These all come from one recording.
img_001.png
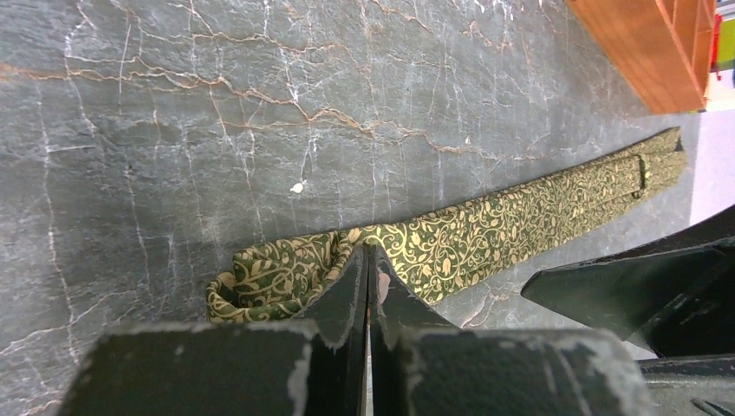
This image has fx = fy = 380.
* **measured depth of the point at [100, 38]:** 0.097 metres
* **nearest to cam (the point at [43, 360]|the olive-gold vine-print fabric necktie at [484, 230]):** the point at [43, 360]
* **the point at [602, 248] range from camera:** 0.348 metres
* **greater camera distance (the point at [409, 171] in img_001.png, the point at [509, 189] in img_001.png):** the point at [509, 189] in img_001.png
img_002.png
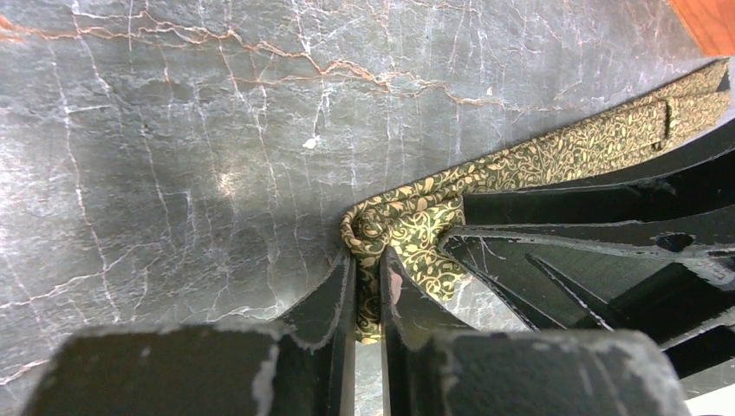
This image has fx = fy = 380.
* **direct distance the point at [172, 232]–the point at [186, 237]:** 0.004 metres
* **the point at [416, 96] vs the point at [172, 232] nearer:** the point at [172, 232]
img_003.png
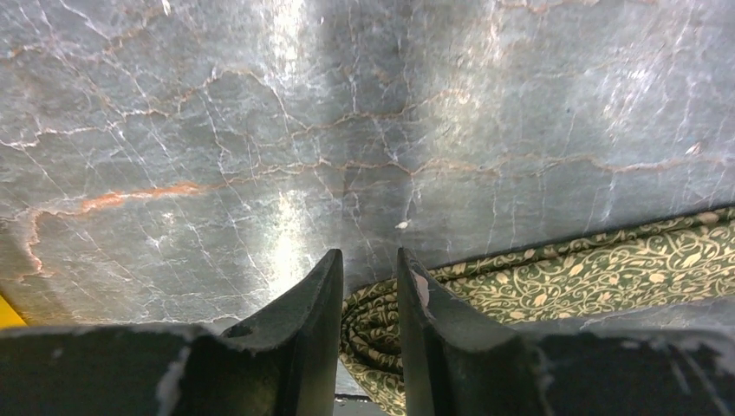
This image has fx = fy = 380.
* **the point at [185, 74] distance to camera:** 0.115 metres
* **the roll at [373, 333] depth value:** 0.173 metres
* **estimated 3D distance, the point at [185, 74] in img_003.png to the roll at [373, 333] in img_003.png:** 0.129 metres
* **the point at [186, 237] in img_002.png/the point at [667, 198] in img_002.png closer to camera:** the point at [186, 237] in img_002.png
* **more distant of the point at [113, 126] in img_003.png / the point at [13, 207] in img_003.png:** the point at [13, 207] in img_003.png
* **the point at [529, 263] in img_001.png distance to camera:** 0.254 metres
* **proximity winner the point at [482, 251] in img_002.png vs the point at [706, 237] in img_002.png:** the point at [706, 237] in img_002.png
